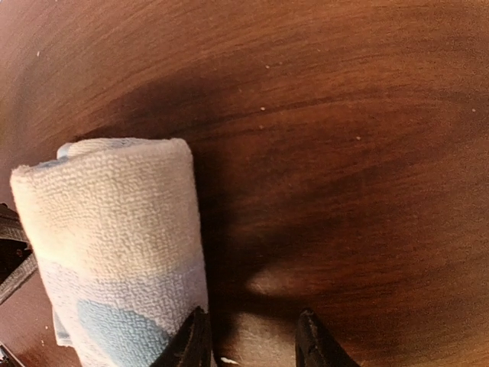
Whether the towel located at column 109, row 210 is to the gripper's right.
no
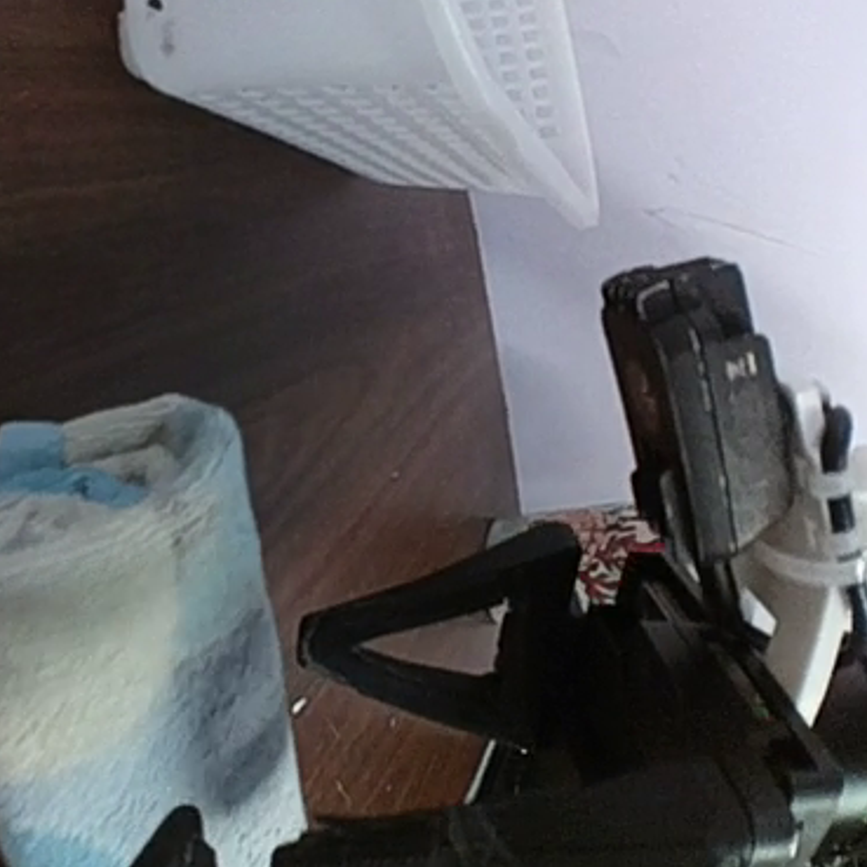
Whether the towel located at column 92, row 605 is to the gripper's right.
no
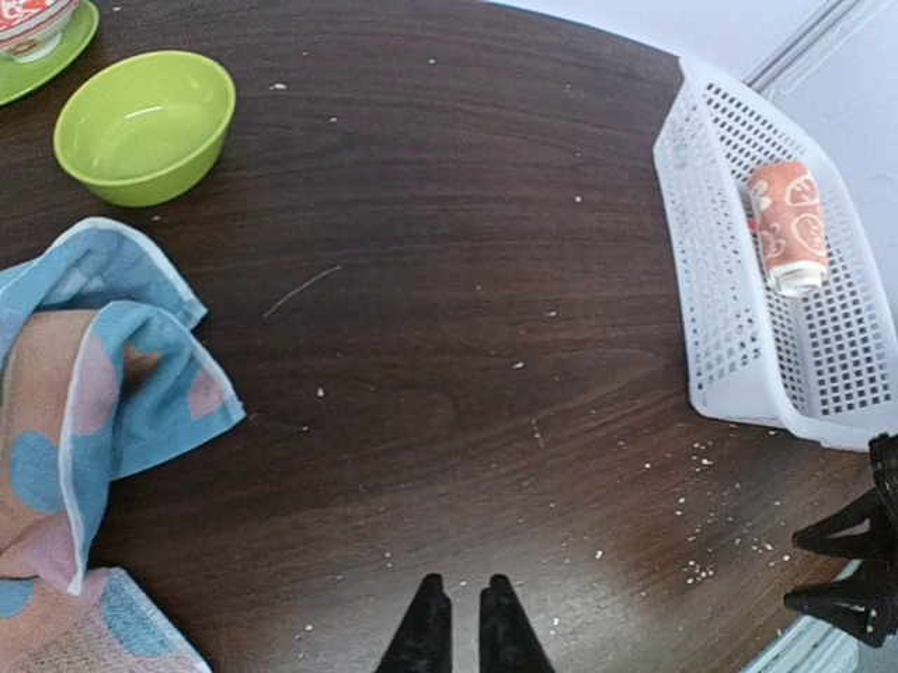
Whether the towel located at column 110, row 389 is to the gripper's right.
no
